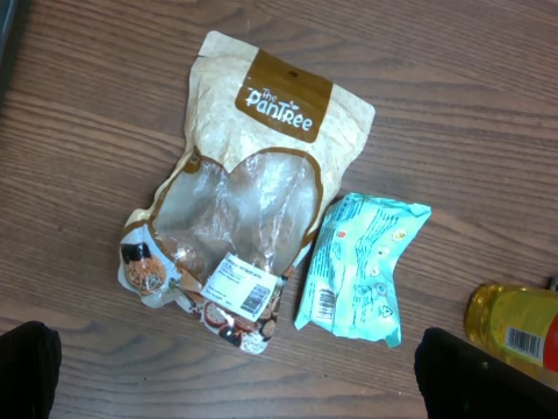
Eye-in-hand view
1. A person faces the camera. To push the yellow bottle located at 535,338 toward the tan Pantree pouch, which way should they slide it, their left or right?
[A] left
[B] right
B
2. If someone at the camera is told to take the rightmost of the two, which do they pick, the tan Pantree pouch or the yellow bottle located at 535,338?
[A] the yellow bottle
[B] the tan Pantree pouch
A
